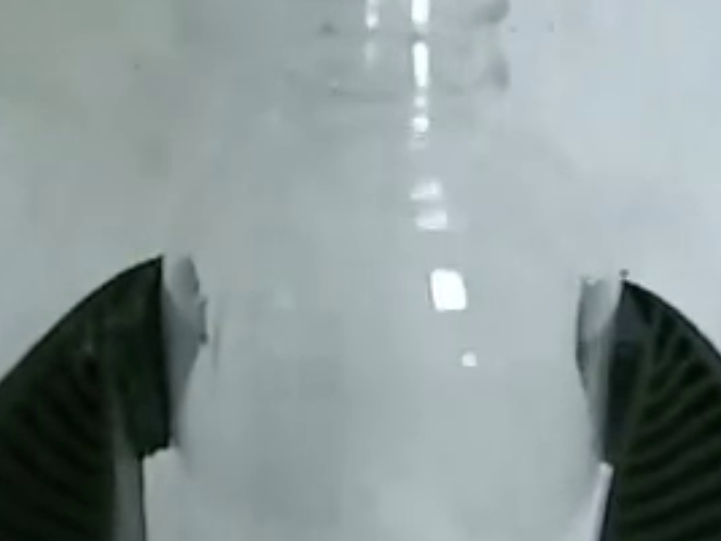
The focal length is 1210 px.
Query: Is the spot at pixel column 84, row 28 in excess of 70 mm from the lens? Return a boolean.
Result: True
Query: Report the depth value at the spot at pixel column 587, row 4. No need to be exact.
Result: The depth is 151 mm.
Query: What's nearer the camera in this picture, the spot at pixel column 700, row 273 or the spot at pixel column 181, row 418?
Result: Going with the spot at pixel column 181, row 418.
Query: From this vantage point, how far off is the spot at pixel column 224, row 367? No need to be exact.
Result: Roughly 131 mm.
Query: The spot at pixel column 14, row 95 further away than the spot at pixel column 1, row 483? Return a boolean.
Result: True
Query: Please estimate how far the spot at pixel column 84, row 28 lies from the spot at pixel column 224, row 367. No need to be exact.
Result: My estimate is 52 mm.
